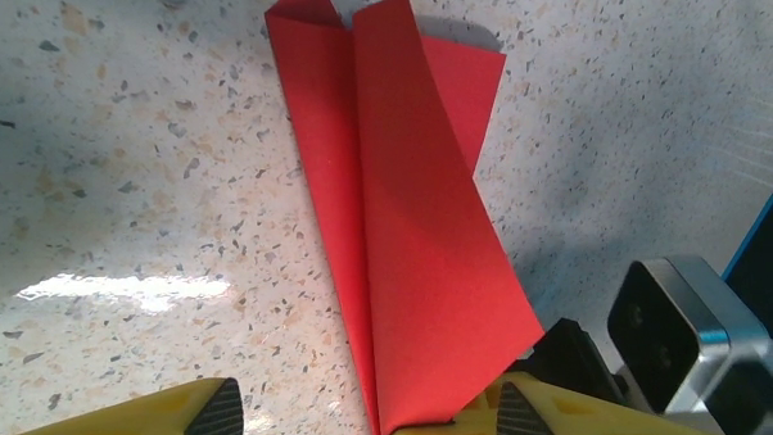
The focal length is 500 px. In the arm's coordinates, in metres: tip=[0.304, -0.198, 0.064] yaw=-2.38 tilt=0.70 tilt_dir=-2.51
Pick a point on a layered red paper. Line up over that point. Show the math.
Layered red paper: at (392, 104)
Spot straight below the gripper: (235, 267)
Gap right in the image: about 0.034 m
Gap up in the image: about 0.042 m
Image right, in the arm's axes = (cos(yaw), sin(yaw)) = (cos(-2.38), sin(-2.38)) = (-0.724, -0.690)
Image up, in the arm's axes = (-sin(yaw), cos(yaw)) = (0.690, -0.724)
Move = gap right * image right + gap up * image up = 0.034 * (-0.724, -0.690) + 0.042 * (0.690, -0.724) = (0.004, -0.054) m
Target = tip + move = (0.304, -0.198) + (0.004, -0.054) = (0.308, -0.252) m
Distance to move = sqrt(0.004^2 + (-0.054)^2) = 0.054 m
Lined up before the move (within 0.02 m)? 0.054 >= 0.02, so no
